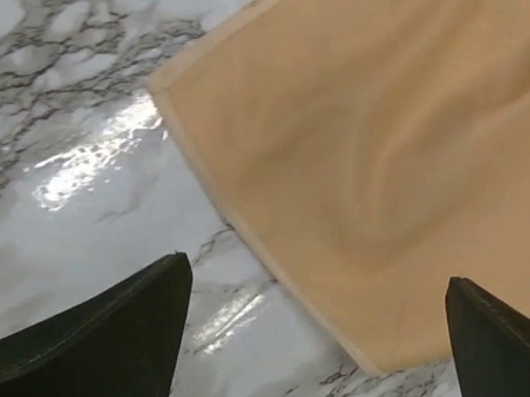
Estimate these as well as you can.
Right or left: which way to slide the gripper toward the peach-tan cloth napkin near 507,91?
Easy: right.
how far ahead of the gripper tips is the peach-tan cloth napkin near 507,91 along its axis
About 17.1cm along the axis.
